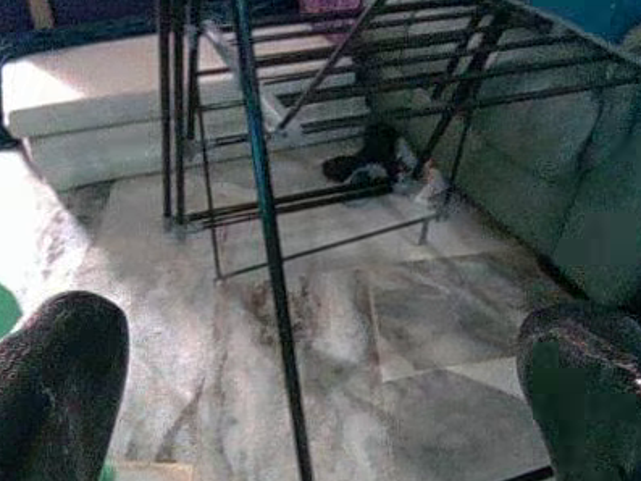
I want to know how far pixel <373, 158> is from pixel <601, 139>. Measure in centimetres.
About 55.1cm.

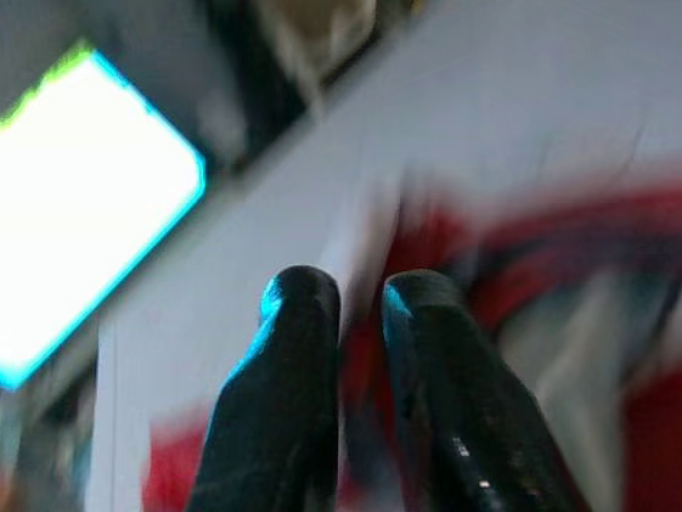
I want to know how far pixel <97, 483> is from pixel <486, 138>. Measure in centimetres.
About 39.8cm.

